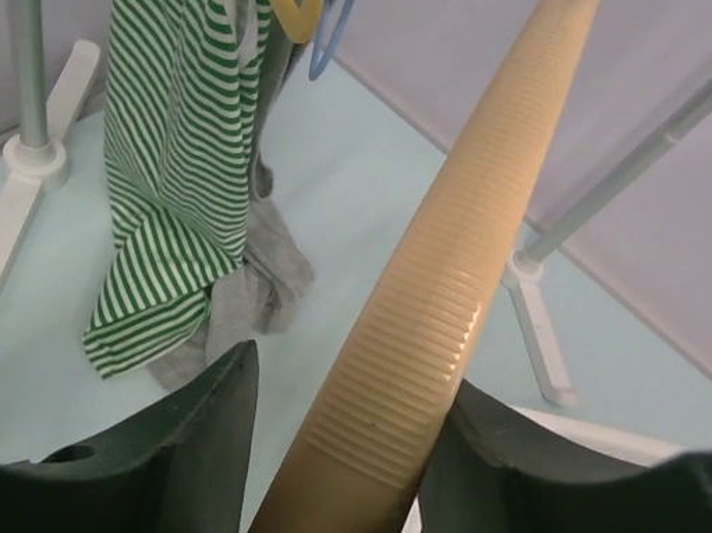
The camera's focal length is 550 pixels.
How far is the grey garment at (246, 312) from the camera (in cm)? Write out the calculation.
Real size: about 7.9 cm
Edges: (212, 290), (279, 333)
Size in the image = sqrt((279 - 212)^2 + (333 - 290)^2) = 80 px
Depth = focal length * real size / size in the image = 550 * 7.9 / 80 = 54.3 cm
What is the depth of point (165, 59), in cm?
40.8
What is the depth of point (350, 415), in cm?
10.3
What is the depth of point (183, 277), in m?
0.48
